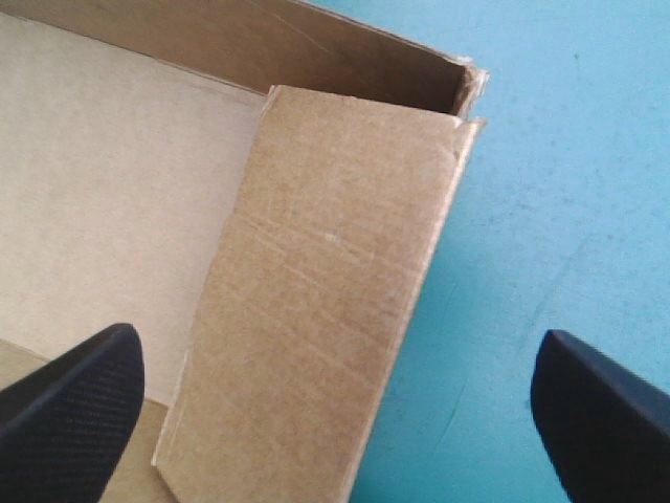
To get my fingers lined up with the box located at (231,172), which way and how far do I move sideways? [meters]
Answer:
0.057 m left
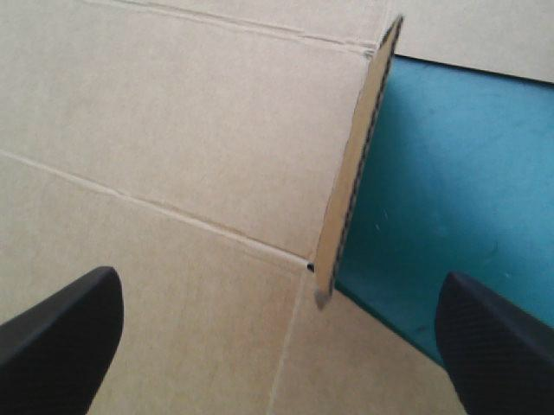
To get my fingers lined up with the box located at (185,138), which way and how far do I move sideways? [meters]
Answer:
0.049 m left
